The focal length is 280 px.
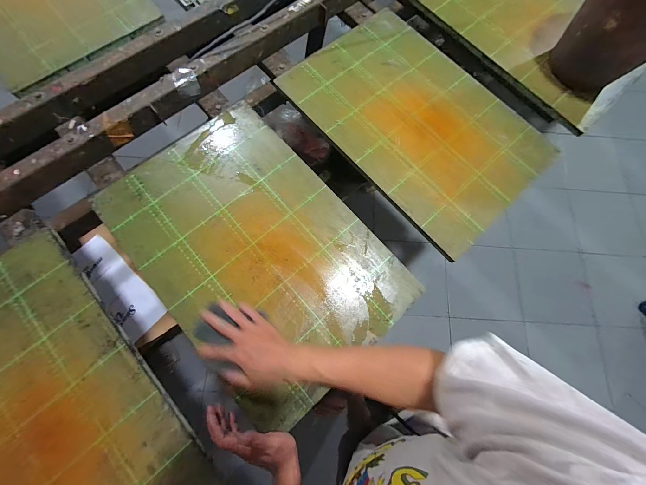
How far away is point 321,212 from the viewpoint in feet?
1.926

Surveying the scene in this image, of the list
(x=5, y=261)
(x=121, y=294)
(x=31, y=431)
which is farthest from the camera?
(x=121, y=294)

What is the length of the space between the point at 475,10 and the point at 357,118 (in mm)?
532

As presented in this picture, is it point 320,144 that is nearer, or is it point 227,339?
point 227,339

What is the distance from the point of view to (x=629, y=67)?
2.075ft

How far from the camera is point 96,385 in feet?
1.545

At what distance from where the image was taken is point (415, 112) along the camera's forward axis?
68.5 cm

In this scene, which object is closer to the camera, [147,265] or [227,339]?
[227,339]

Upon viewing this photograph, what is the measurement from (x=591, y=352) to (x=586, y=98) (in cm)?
141.2

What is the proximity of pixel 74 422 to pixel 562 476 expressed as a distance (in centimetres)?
64.5

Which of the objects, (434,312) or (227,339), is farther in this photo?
(434,312)

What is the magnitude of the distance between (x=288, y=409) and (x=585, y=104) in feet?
3.187

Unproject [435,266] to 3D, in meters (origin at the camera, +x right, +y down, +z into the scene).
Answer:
(0.615, 0.134, 1.512)

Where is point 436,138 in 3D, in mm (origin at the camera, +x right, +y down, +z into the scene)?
(271, -248, 659)

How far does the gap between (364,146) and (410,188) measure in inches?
5.74

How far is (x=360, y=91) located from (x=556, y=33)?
1.971 ft

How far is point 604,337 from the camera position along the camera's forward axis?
145.4 cm

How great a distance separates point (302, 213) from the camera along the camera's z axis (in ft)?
1.906

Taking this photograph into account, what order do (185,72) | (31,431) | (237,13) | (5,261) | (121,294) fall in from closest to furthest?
(31,431)
(5,261)
(185,72)
(237,13)
(121,294)

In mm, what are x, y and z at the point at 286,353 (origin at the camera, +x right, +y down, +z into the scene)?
(-60, 183, 452)

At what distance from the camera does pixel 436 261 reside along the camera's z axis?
1.506m

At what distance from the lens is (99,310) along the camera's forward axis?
0.494m

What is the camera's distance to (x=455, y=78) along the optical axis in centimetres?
69.5
